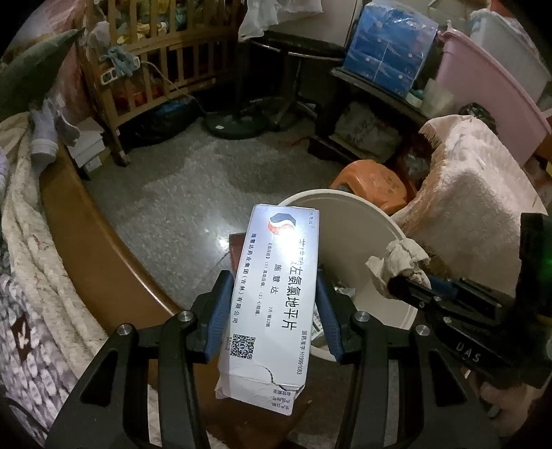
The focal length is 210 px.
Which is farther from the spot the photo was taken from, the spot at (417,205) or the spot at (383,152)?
That would be the spot at (383,152).
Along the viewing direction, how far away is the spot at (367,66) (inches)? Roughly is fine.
Maybe 22 inches.
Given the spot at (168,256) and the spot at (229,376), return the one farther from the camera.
The spot at (168,256), by depth.
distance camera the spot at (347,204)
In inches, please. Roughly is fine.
About 14 inches from the camera.
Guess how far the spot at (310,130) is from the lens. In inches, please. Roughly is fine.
The depth is 44 inches.
